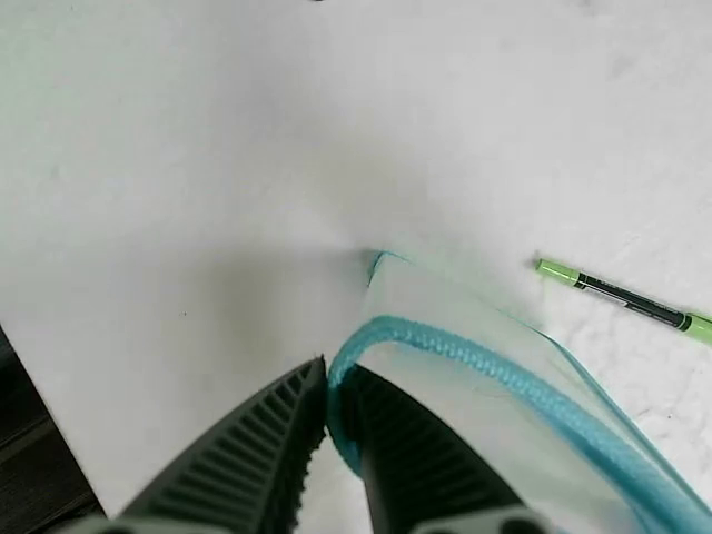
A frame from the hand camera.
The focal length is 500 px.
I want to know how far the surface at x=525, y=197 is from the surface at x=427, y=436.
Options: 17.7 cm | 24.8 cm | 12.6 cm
24.8 cm
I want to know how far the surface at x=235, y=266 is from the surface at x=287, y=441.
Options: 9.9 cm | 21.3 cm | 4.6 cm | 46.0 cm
21.3 cm
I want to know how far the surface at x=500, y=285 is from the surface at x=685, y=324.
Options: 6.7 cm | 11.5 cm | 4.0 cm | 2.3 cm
11.5 cm
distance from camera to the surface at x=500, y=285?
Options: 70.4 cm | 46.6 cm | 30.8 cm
30.8 cm
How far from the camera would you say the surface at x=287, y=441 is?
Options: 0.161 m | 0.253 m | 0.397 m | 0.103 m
0.103 m
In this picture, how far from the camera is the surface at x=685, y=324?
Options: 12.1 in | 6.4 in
12.1 in
